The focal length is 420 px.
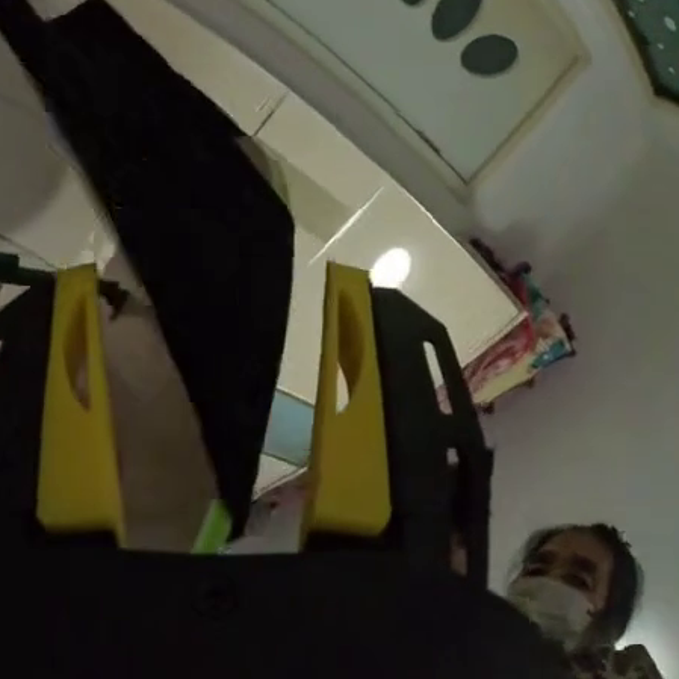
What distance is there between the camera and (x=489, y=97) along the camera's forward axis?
6.779 ft

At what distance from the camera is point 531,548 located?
2.365 metres

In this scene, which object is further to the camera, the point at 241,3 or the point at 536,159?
the point at 536,159

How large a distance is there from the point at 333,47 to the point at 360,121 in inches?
16.36

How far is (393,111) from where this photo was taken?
2064 millimetres

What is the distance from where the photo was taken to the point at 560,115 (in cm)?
212.2

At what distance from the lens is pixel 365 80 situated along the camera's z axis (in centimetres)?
192.4

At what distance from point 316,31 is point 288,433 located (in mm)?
2259

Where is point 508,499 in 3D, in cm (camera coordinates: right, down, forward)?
(110.2, 99.5, 258.5)

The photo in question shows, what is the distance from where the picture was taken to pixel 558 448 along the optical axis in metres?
2.472

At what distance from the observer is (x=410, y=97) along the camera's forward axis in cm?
202.0

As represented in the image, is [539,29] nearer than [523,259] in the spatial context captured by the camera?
Yes

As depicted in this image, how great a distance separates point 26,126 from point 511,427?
10.028ft

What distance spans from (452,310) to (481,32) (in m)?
1.405

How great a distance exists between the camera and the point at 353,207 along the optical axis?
1.597m

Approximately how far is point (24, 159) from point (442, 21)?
2029mm

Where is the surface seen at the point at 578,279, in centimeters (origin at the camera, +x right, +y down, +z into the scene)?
(162.4, -33.5, 270.4)

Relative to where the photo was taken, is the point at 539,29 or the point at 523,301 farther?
the point at 523,301

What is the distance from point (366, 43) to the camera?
1.786m

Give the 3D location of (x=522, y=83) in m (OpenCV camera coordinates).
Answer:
(1.099, -1.297, 2.024)

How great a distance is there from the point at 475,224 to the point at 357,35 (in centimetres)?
132.3
